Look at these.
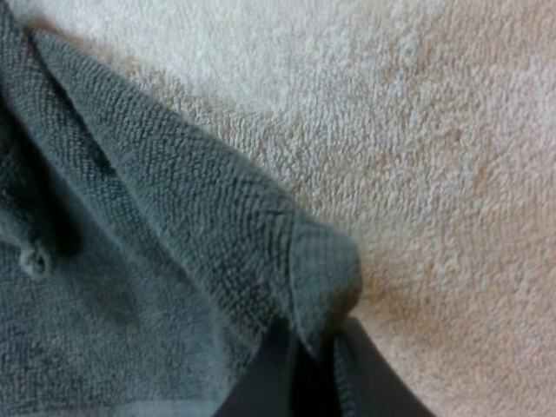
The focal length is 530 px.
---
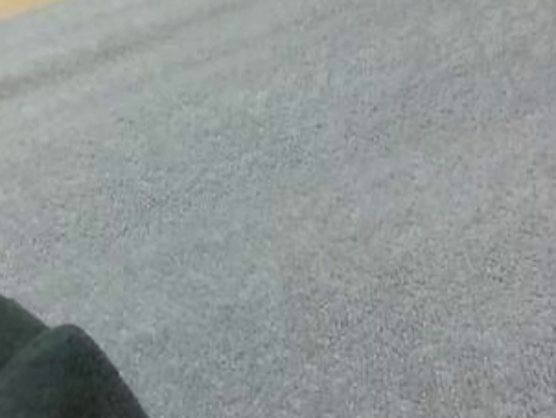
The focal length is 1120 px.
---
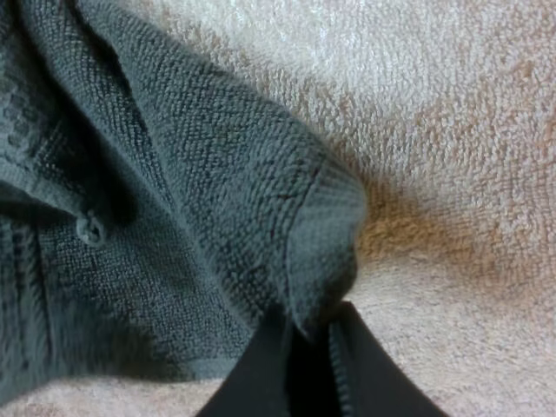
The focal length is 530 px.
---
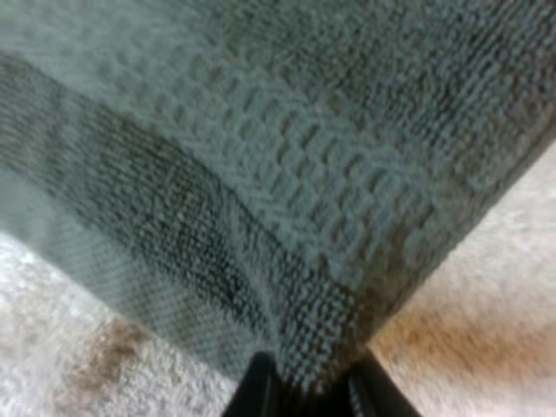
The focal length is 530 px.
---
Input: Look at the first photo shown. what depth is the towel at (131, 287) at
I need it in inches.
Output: 7.0 in
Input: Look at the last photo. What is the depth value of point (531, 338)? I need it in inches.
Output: 5.6 in
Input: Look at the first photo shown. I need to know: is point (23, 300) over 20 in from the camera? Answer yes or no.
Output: no
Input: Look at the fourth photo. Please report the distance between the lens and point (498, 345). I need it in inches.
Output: 5.7 in
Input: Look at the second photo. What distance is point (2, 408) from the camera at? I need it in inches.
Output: 13.5 in
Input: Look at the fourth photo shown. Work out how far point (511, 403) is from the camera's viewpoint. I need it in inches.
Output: 5.8 in
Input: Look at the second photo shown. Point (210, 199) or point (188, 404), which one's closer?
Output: point (188, 404)
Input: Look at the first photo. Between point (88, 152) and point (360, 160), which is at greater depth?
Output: point (360, 160)
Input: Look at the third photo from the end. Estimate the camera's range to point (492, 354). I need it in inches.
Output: 14.2 in
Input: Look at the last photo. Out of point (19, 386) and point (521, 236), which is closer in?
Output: point (521, 236)
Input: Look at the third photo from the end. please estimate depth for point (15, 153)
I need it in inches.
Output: 19.5 in
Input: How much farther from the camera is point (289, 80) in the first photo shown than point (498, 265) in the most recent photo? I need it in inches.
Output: 2.7 in
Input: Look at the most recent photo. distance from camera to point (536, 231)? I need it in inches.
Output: 5.4 in
